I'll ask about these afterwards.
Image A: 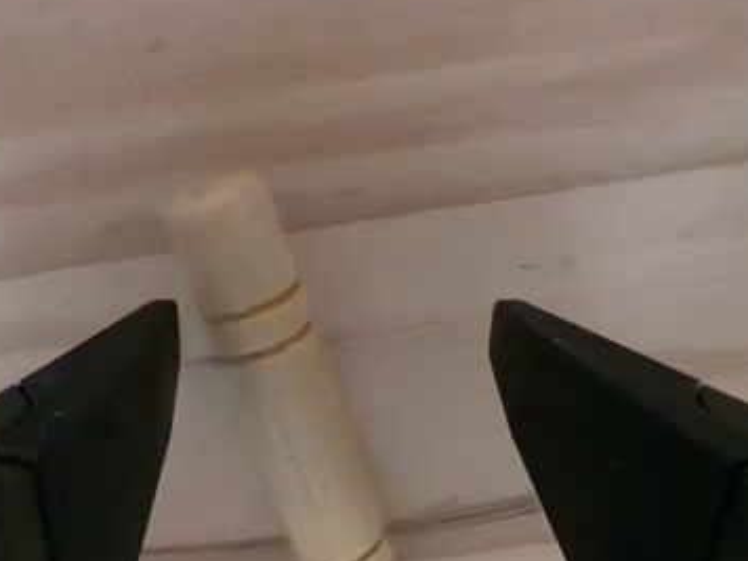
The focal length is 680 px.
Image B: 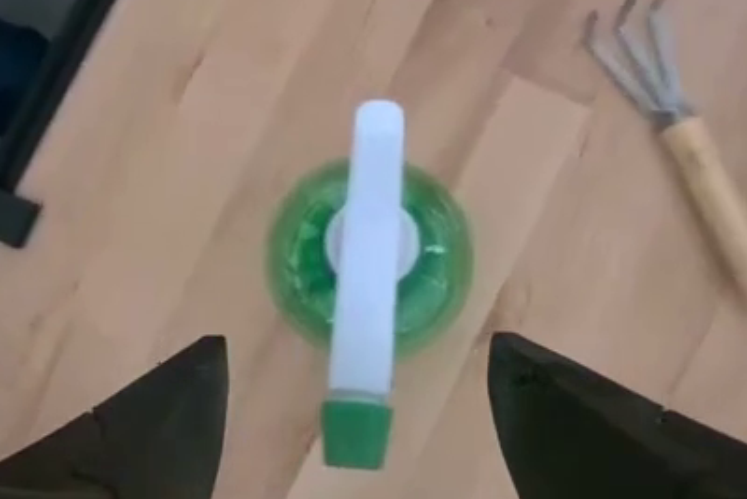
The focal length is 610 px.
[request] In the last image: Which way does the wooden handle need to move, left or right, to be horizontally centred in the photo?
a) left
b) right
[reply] a
